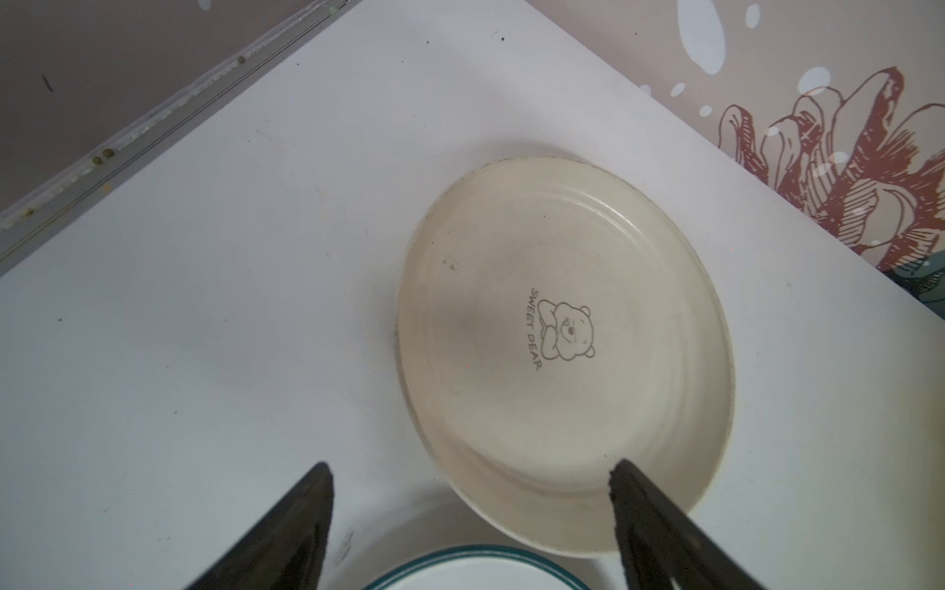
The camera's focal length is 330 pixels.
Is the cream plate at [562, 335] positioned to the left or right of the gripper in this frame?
right
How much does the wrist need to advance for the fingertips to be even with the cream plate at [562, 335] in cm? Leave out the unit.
10.8
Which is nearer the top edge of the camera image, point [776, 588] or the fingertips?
the fingertips
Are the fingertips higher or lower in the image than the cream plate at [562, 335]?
lower
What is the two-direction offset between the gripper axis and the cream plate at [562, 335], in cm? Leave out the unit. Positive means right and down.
(5.9, 2.8)
